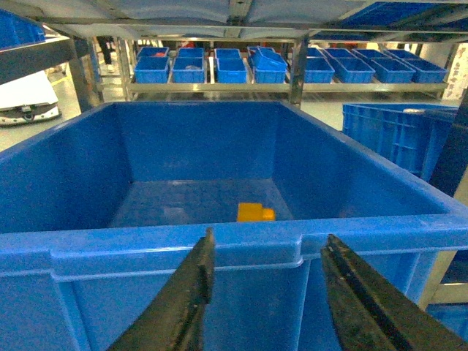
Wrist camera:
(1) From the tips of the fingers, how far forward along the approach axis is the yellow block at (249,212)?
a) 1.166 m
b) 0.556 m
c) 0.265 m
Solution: c)
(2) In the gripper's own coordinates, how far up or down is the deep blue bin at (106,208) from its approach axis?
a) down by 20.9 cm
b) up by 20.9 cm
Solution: a)
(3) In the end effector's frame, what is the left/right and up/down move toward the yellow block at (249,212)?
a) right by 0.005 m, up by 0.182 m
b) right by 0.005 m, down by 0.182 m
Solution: b)
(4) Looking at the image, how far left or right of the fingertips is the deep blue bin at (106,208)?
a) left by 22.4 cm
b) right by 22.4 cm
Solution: a)
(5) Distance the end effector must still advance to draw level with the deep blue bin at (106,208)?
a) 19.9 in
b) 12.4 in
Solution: b)
